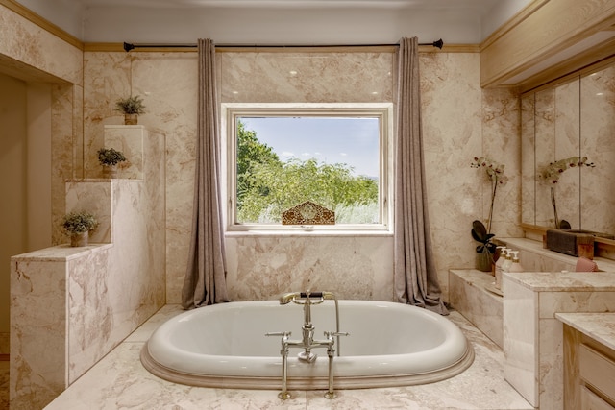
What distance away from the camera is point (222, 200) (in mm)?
2775

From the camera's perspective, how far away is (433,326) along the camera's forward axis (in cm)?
212

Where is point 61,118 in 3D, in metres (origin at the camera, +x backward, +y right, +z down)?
(-2.74, -1.83, -0.64)

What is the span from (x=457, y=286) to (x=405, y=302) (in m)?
0.40

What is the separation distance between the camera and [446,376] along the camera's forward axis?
1.69 metres

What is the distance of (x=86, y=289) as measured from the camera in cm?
190

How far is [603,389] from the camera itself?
1263 mm

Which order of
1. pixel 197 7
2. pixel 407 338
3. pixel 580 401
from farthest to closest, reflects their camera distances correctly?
pixel 197 7 > pixel 407 338 > pixel 580 401

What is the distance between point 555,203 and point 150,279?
2.79 meters

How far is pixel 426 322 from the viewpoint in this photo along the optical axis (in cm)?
219

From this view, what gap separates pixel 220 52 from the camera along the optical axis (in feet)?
9.10

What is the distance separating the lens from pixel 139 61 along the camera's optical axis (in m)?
2.79

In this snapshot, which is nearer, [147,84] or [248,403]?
[248,403]

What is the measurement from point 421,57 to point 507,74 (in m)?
0.63

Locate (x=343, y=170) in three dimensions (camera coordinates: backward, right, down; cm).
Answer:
(-303, 30, -28)

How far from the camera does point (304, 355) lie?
172cm

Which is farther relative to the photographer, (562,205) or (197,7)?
(197,7)

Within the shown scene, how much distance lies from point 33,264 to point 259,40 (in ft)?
6.80

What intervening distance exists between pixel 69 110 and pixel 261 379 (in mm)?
2431

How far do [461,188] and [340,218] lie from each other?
960mm

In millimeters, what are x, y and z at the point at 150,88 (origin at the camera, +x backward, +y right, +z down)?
(-2793, -1193, -883)

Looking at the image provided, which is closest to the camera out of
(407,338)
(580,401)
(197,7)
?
(580,401)
